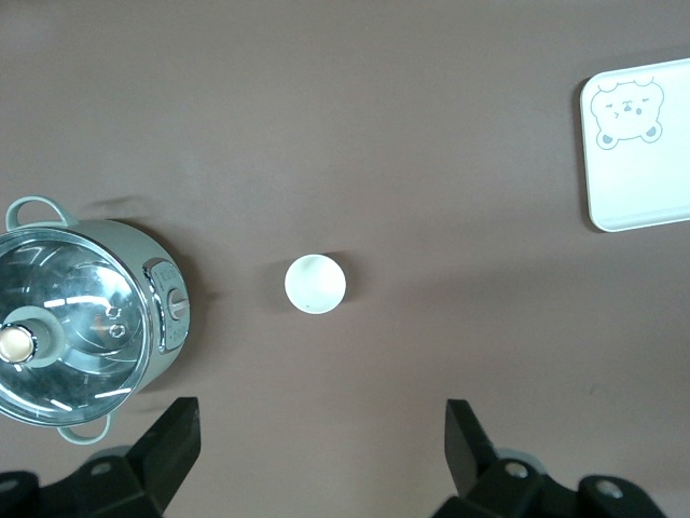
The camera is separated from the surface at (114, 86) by 0.581 meters.
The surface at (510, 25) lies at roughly 0.572 meters from the camera.
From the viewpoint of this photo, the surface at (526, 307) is 0.622 meters away.
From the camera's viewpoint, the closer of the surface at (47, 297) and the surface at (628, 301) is the surface at (47, 297).
